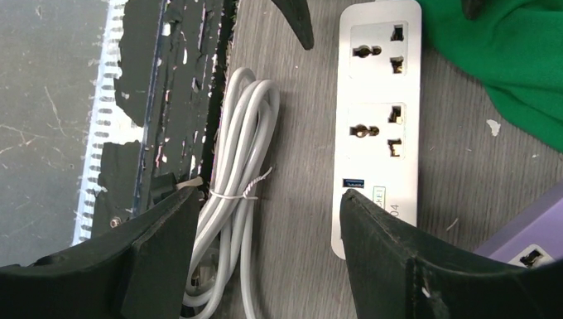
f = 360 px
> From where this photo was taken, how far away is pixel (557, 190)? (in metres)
0.196m, roughly.
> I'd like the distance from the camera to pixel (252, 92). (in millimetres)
233mm or so.
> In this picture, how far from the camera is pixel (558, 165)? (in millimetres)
Roughly 208mm from the viewpoint.
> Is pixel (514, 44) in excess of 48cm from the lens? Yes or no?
No.
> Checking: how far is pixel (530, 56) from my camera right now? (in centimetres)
18.9cm or so.
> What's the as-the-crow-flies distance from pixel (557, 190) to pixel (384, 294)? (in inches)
It's about 6.4in.
